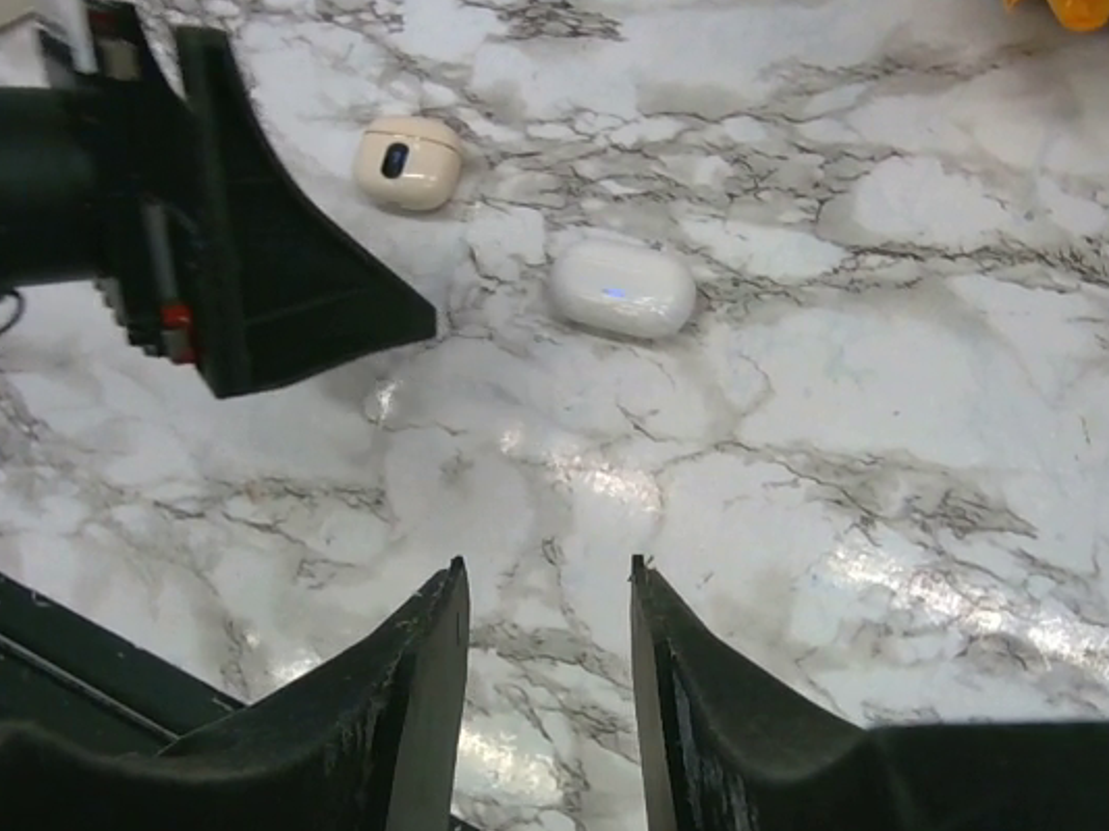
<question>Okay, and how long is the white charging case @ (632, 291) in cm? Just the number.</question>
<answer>6.9</answer>
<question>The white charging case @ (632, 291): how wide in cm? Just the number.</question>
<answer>3.9</answer>
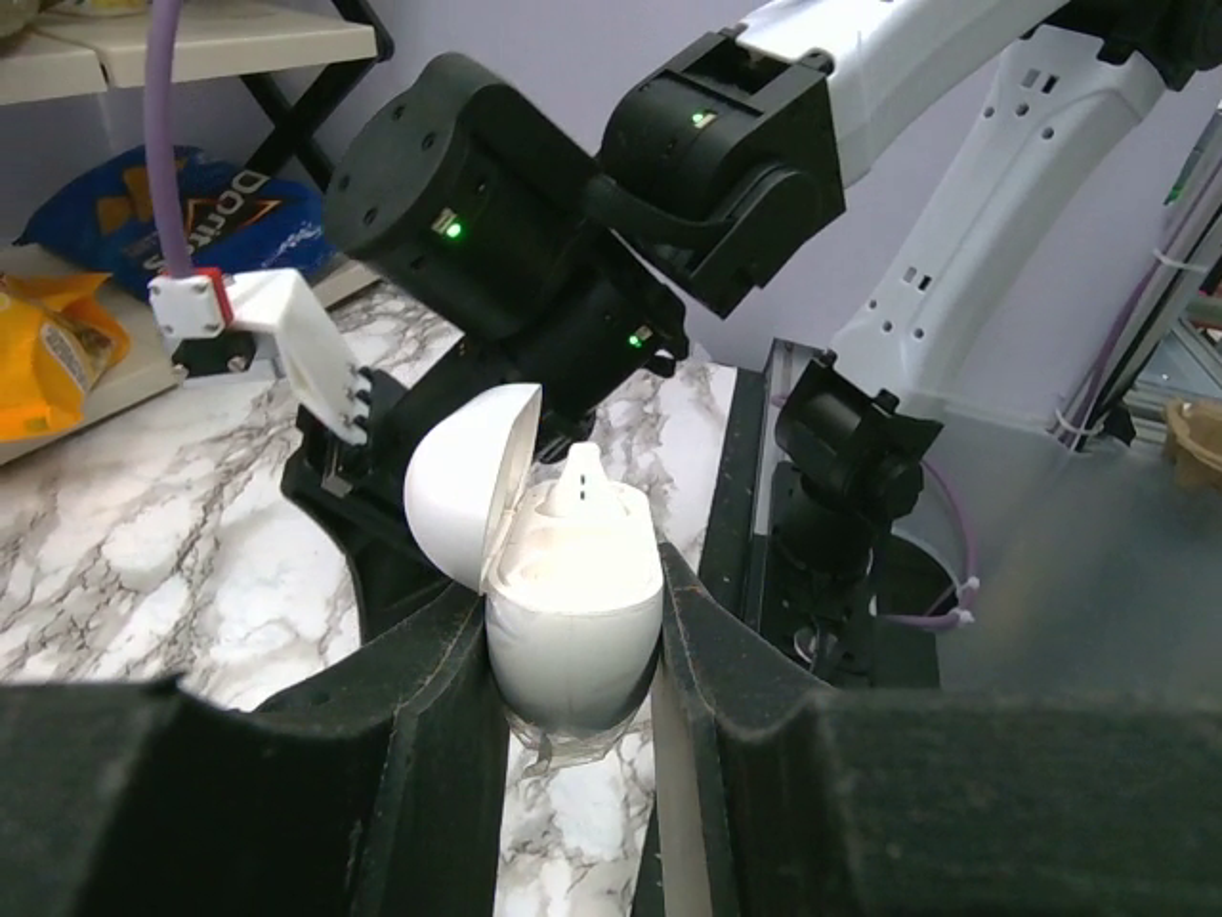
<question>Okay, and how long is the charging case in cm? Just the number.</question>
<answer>5.3</answer>
